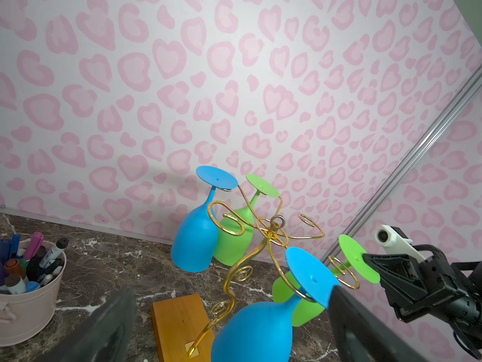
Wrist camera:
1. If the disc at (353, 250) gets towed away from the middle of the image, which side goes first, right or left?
right
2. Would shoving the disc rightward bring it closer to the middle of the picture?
no
